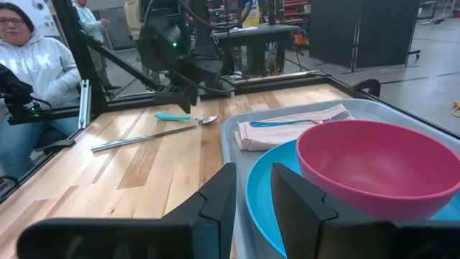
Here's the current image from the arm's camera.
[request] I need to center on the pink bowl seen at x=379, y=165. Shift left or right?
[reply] Right
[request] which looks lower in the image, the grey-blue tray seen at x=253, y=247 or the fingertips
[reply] The grey-blue tray seen at x=253, y=247
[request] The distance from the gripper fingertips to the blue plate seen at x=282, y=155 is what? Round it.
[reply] 26 centimeters
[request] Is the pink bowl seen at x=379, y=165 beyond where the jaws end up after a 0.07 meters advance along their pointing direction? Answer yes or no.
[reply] Yes
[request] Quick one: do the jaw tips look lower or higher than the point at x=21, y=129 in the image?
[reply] Lower
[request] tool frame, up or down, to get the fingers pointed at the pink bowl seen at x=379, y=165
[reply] Down
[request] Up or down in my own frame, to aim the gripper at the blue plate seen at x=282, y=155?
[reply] Down
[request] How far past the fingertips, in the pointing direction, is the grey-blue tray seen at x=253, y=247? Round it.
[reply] 9 centimeters
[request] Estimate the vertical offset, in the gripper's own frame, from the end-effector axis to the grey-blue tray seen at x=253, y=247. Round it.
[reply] Down: 14 centimeters
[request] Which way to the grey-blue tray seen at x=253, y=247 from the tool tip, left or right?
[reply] Right
